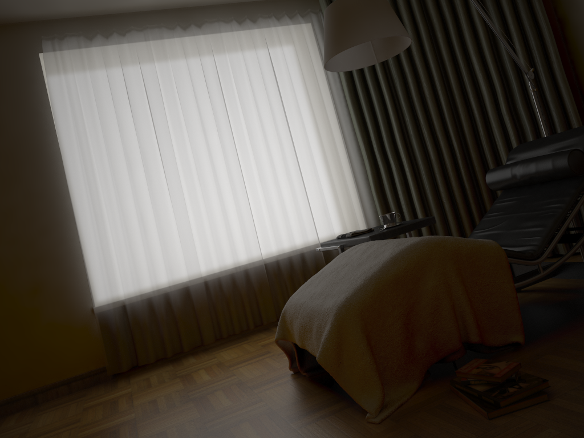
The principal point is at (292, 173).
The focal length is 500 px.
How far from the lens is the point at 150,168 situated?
348 cm

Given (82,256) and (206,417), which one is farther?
(82,256)

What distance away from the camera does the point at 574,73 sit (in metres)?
3.53

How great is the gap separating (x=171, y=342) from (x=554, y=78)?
10.3ft

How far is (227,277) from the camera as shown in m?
3.52

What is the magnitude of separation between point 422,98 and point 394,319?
2316 mm

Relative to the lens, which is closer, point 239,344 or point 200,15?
point 239,344

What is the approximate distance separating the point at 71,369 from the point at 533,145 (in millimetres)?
3093

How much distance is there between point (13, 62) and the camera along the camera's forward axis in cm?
339

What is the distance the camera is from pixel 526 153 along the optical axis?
276 cm

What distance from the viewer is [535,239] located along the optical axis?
2.25 metres

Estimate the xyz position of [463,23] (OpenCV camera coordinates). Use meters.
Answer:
(1.24, -1.08, 3.63)

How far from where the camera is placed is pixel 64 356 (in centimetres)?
320

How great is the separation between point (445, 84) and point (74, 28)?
2.71m

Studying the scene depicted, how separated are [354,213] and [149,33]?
2.02 meters

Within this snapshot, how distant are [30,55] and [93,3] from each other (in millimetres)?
550

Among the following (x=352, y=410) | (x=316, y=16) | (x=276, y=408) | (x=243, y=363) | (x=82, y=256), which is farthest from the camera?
(x=316, y=16)

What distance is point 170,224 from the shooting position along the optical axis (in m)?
3.48

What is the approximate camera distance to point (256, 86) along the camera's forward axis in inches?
152

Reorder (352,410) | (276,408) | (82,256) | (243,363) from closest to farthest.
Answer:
1. (352,410)
2. (276,408)
3. (243,363)
4. (82,256)

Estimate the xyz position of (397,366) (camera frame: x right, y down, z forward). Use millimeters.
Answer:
(386, 705, 1838)

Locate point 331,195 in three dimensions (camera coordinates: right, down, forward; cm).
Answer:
(30, 17, 391)
